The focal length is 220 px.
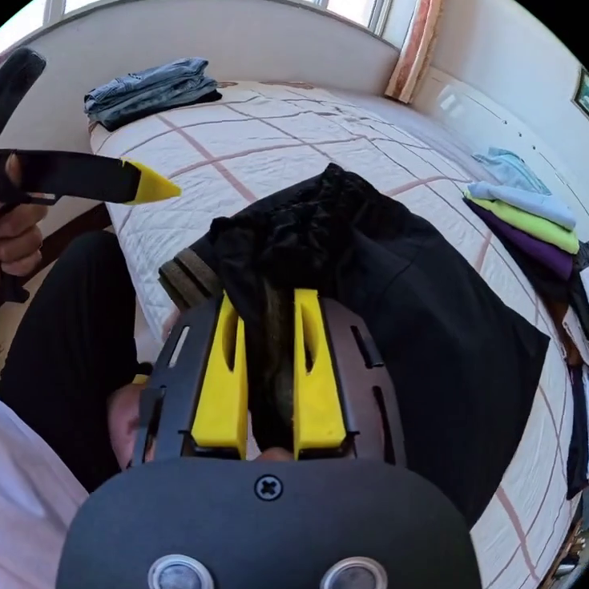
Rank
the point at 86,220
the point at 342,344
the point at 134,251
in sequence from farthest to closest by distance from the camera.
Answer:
the point at 86,220, the point at 134,251, the point at 342,344

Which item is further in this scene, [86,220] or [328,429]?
[86,220]

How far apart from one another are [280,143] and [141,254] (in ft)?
1.022

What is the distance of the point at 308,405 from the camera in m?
0.067

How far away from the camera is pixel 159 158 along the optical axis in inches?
11.52

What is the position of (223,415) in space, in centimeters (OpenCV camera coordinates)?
(-2.2, 3.7, 6.0)

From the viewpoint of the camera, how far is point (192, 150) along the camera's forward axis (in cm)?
31.2

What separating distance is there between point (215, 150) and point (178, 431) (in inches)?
15.74

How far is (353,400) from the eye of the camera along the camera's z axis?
6.9cm

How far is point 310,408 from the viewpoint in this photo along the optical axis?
0.215 ft

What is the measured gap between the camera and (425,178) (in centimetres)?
44.9

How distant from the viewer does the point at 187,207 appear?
0.247m

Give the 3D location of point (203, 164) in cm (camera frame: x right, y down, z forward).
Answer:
(-13.2, -19.9, 29.1)

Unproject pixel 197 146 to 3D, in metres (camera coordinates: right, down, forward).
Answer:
(-0.160, -0.262, 0.321)

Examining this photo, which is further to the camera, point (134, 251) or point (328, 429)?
point (134, 251)

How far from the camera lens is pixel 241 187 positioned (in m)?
0.271

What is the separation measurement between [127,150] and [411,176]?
587 millimetres

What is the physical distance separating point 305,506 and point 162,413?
52mm

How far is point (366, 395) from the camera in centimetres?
7.1

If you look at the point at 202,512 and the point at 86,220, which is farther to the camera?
the point at 86,220

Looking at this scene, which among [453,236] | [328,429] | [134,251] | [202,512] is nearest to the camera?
[202,512]

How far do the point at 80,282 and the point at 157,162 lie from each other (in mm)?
224

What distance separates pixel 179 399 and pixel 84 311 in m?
0.304
